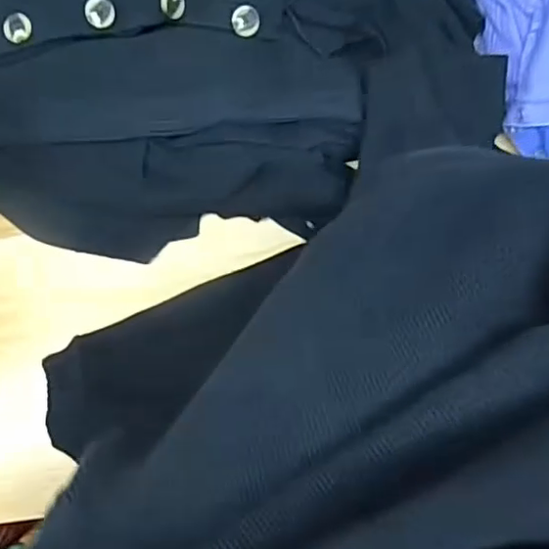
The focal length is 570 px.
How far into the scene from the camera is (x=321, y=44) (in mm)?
582

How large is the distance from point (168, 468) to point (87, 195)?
432 millimetres

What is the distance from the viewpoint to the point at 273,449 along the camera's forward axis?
0.204 metres

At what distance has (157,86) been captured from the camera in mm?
540

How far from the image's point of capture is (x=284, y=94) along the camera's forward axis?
1.866ft

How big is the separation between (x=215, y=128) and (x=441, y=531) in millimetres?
465

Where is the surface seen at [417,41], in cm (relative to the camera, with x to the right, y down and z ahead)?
(13.6, -22.5, 57.8)

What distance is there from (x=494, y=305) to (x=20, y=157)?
51.2 centimetres

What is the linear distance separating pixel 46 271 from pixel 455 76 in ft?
1.559

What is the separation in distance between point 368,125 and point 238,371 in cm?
39.9

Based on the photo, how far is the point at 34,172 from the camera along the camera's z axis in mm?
579

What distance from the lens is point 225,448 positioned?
0.687 ft

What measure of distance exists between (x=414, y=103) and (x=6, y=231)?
454mm

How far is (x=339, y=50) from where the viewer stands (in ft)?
1.924

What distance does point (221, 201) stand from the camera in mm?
581

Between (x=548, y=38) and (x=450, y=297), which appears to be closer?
(x=450, y=297)

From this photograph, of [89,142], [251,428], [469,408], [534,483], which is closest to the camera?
[534,483]

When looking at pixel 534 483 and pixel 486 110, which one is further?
pixel 486 110

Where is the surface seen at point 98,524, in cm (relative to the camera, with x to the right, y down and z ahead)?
(-6.2, 8.8, 19.4)

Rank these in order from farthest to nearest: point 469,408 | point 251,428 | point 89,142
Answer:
1. point 89,142
2. point 251,428
3. point 469,408

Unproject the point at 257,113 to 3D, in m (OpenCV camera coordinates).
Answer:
(-0.017, -0.157, 0.563)

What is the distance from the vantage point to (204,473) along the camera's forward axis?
20.3 cm

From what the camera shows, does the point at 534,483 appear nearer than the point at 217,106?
Yes
